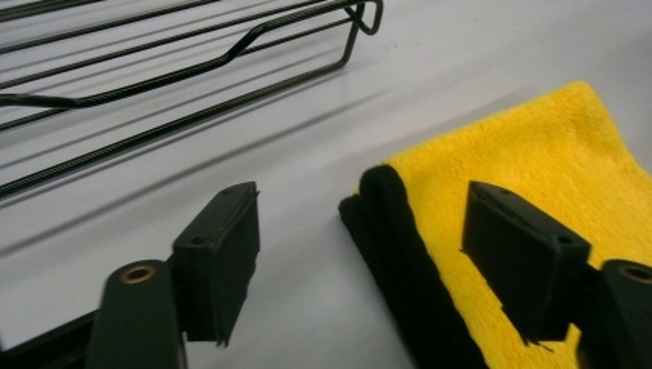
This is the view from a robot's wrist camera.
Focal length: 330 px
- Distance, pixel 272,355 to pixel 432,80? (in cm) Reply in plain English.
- It's about 16.8 cm.
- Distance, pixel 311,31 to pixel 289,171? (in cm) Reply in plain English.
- It's about 9.9 cm.
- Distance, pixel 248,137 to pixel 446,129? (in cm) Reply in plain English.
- It's about 10.5 cm.
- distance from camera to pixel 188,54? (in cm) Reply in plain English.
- About 18.1 cm.
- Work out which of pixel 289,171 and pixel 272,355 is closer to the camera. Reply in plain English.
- Going with pixel 272,355.
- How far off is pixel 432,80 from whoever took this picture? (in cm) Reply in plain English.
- I'd estimate 19.8 cm.
